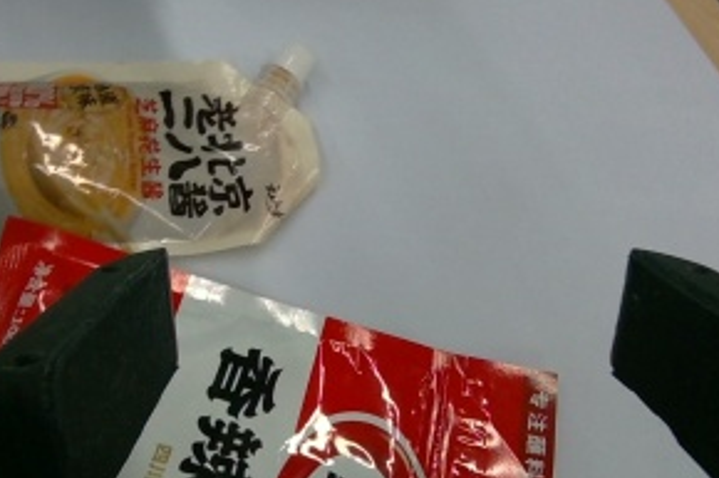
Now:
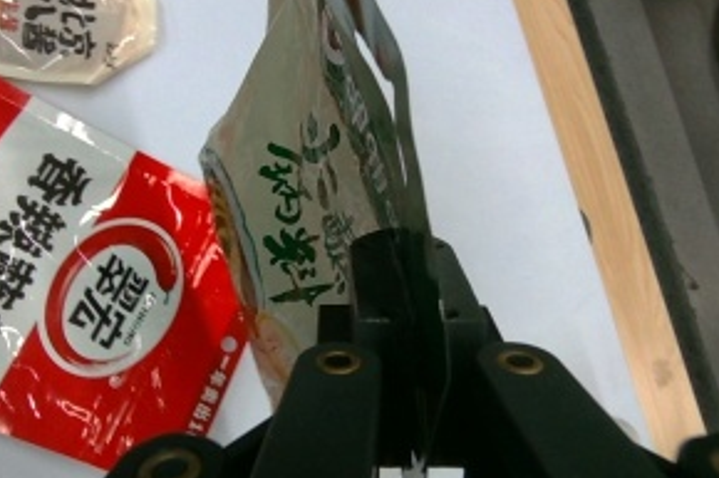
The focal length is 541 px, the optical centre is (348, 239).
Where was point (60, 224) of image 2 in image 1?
[255, 444]
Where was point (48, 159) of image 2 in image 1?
[227, 357]
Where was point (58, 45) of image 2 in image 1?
[210, 203]
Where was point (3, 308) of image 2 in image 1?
out of view
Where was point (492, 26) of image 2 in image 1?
[677, 65]
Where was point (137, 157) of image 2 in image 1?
[328, 325]
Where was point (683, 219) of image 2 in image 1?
out of view
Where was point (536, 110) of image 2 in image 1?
out of view
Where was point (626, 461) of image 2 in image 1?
on the gripper
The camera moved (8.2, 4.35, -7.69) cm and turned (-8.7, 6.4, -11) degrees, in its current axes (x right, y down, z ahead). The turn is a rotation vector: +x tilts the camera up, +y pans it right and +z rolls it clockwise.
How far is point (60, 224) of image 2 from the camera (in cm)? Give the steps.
Same point in image 1: (255, 444)
Lens distortion: small
Corrected for the turn = (255, 444) rotated by (8.7, -6.4, 11) degrees = (167, 333)
Parallax in y = 333 - 224 = 109 px
Pixels from centre = 333 - 239 = 94 px
Depth = (focal length · move down - pixels from centre · move ahead) / parallax = (541 · 4.35 - 94 · (-7.69)) / 109 = (2353.35 - (-722.86)) / 109 = 3076.21 / 109 = 28.2 cm
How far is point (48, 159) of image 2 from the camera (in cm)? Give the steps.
Same point in image 1: (227, 357)
Lens distortion: small
Corrected for the turn = (227, 357) rotated by (8.7, -6.4, 11) degrees = (152, 245)
Parallax in x = 152 - 48 = 104 px
Pixels from centre = 152 - 348 = -196 px
Depth = (focal length · move right - pixels from centre · move ahead) / parallax = (541 · 8.2 - (-196) · (-7.69)) / 104 = (4436.2 - 1507.24) / 104 = 2928.96 / 104 = 28.2 cm
